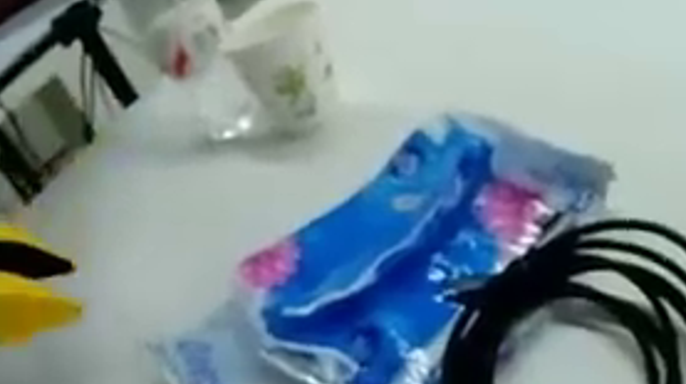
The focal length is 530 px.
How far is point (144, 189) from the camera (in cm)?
42.0
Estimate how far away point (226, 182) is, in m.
0.38
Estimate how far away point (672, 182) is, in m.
0.22
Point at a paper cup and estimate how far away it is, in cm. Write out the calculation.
Pixel: (278, 55)
Opposite edges: (249, 87), (329, 53)
Span in pixels = sqrt((329 - 249)^2 + (87 - 53)^2) = 87 px
Real span: about 6.0 cm
Distance = focal length * real span / span in pixels = 530 * 6.0 / 87 = 36.6 cm
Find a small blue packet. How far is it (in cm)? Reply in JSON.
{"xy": [350, 303], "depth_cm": 20.4}
